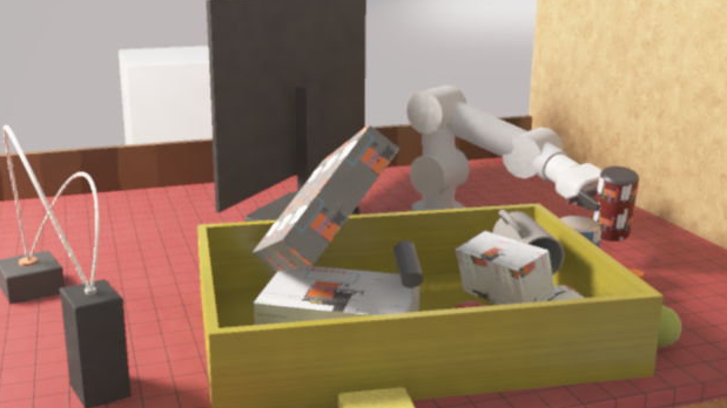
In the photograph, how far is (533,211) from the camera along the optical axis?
150.4cm

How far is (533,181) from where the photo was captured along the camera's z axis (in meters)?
2.069

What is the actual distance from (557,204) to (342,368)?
3.161 feet

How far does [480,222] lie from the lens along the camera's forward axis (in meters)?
1.487

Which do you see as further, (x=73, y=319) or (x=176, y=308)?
(x=176, y=308)

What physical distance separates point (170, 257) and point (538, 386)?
745 mm

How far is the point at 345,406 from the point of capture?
3.423 feet

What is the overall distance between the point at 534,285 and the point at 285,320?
1.194 ft

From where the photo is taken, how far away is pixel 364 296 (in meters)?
1.266

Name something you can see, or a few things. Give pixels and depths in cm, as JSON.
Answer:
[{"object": "cylinder", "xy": [408, 264], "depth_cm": 128.7}, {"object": "box", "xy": [505, 270], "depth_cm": 122.2}]

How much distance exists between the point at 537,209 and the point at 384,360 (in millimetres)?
529

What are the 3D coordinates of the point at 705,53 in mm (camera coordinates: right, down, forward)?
(654, -290, 1645)

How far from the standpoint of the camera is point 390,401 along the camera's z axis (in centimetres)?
105.6

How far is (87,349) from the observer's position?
3.447 ft

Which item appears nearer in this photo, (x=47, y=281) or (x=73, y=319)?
(x=73, y=319)

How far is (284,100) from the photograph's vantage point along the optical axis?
5.524ft

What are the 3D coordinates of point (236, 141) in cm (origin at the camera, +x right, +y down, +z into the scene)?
(-23.4, -11.6, 154.7)
